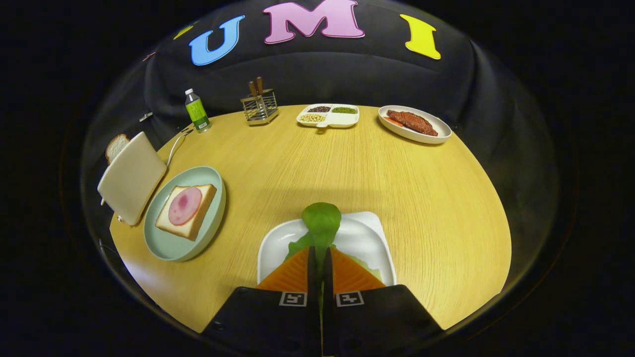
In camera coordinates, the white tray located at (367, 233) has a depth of 16 centimetres.
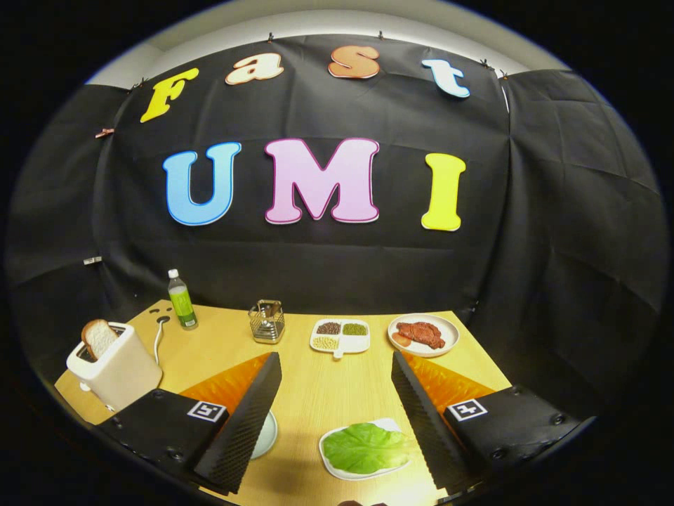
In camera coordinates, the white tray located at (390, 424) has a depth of 28 centimetres.
